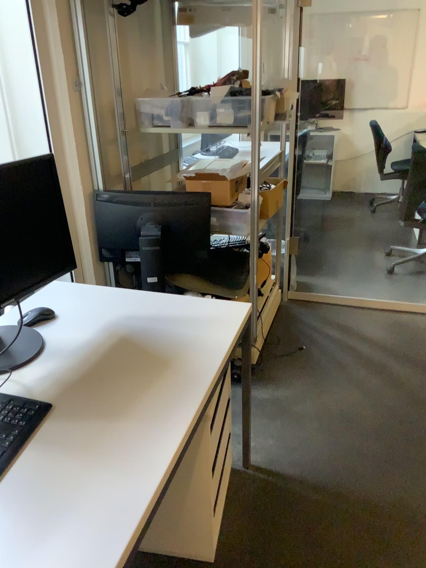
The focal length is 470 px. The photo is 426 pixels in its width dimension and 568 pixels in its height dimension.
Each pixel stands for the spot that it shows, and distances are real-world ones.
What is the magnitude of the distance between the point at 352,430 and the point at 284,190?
58.9 inches

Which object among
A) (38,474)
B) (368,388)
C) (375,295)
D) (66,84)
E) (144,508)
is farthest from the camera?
(375,295)

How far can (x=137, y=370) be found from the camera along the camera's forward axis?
127 centimetres

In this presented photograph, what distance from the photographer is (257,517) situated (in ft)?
5.50

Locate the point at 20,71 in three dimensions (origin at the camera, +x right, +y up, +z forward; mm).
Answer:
(-822, 885, 2014)

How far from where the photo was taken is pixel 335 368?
8.18ft

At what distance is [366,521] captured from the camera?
1.65 meters

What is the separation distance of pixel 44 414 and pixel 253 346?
90cm

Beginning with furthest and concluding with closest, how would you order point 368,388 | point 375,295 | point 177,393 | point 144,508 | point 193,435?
point 375,295
point 368,388
point 193,435
point 177,393
point 144,508

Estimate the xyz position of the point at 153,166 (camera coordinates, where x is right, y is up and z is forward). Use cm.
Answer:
(-35, 67, 282)

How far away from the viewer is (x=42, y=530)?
83 cm

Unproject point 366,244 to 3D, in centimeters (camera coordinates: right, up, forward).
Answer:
(136, 30, 416)

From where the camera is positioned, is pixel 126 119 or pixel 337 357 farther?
pixel 337 357

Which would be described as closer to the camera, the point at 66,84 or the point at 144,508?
the point at 144,508

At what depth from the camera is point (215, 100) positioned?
7.58 feet

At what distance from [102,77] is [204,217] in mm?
790

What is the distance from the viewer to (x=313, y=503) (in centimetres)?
172

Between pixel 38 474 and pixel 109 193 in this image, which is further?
pixel 109 193

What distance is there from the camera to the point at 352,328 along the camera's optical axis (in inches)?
113

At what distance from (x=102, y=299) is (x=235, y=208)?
39.6 inches

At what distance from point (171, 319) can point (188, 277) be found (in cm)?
92

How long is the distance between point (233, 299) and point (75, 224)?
32.8 inches

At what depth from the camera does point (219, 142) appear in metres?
2.74
